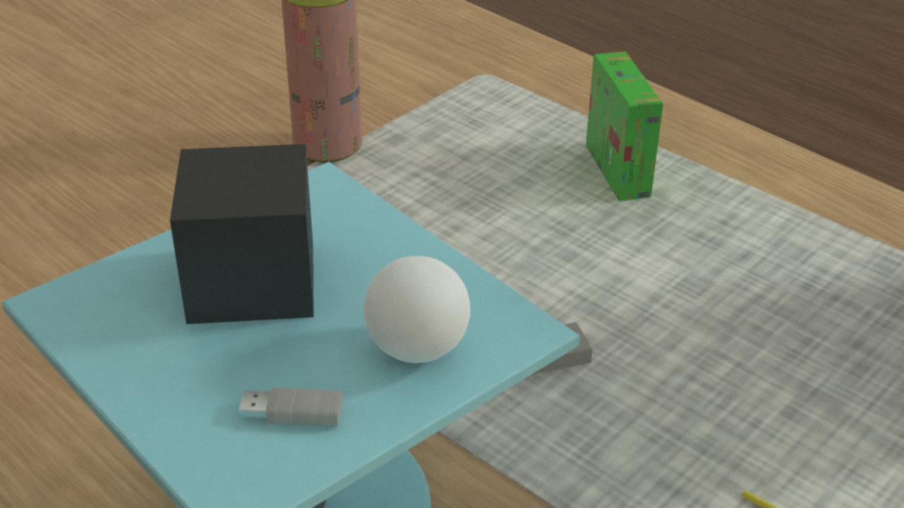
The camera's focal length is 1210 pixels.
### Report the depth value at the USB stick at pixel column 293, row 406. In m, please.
0.506 m

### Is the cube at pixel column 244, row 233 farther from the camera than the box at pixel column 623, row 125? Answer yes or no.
no

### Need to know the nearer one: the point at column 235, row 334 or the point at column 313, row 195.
the point at column 235, row 334

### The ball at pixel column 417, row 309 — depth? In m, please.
0.510 m

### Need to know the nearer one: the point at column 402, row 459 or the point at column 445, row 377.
the point at column 445, row 377

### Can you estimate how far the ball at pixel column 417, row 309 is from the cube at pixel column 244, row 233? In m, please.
0.086 m

